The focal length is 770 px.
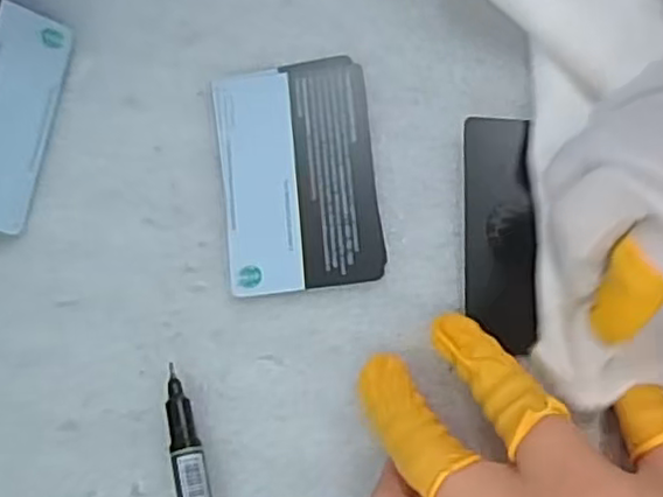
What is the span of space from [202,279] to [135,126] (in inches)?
2.66

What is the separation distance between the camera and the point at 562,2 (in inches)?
10.86

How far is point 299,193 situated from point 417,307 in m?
0.060

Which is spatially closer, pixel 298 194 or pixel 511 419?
pixel 511 419

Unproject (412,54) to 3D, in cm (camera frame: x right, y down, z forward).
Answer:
(3.2, -7.3, 29.6)

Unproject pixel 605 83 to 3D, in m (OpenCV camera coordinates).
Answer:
(0.097, -0.059, 0.268)

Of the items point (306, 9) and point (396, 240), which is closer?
point (396, 240)

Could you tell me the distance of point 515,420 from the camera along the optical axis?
219mm

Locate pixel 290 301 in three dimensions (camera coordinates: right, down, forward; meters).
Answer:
(-0.014, 0.019, 0.271)

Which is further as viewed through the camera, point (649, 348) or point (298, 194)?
point (298, 194)

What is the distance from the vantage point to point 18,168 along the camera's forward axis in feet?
0.985

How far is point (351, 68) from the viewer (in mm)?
297

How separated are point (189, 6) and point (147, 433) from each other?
16.5 centimetres

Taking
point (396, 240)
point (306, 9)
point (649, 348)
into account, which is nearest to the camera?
point (649, 348)

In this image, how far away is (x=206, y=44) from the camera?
31.0cm

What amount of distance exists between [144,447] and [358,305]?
0.086 metres

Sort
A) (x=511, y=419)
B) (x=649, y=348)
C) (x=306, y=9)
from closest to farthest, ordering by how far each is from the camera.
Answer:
(x=511, y=419), (x=649, y=348), (x=306, y=9)

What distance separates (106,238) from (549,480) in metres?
0.177

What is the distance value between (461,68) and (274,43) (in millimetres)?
72

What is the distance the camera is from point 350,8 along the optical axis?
0.308 m

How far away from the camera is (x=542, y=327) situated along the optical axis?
0.250m

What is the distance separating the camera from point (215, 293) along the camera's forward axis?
0.907 ft

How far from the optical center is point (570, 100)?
0.869ft
